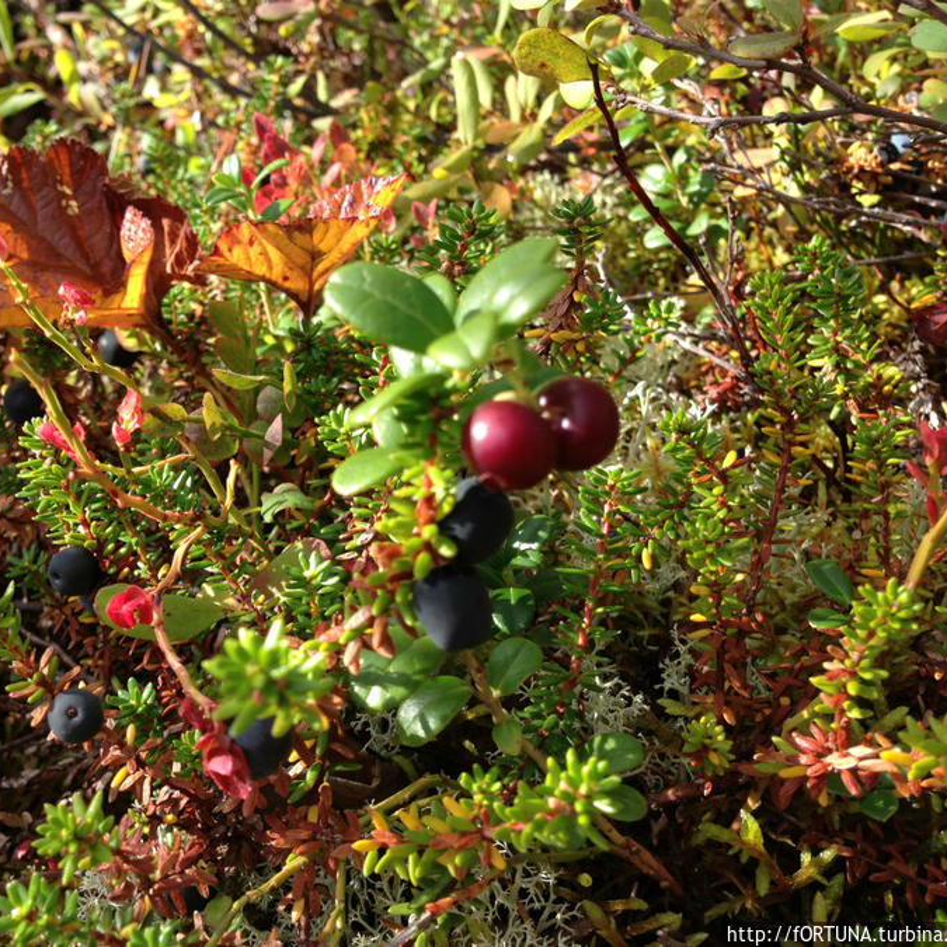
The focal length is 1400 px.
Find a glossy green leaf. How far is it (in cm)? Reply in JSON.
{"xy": [387, 306], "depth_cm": 12.2}
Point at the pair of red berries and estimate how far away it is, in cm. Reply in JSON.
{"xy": [542, 434], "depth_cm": 11.5}
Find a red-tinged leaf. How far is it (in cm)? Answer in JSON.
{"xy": [305, 242], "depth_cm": 17.0}
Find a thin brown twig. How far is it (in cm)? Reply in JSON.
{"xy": [671, 232], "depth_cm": 17.4}
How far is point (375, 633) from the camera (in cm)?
13.0
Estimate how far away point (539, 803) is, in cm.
13.1
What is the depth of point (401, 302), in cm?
12.3
